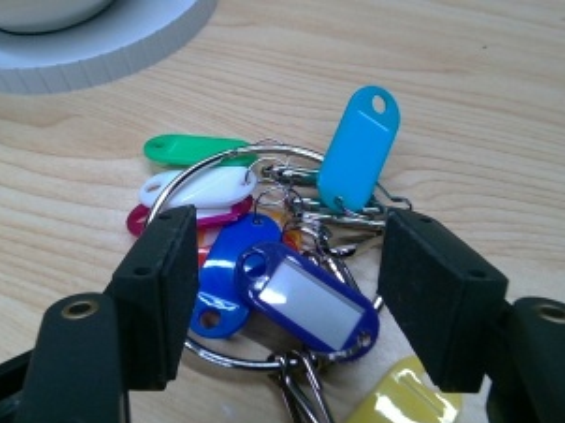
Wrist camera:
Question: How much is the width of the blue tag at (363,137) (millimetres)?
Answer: 19

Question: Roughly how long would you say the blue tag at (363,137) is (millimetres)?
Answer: 47

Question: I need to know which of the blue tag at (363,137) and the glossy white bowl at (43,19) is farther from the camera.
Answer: glossy white bowl

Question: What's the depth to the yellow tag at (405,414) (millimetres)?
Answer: 119

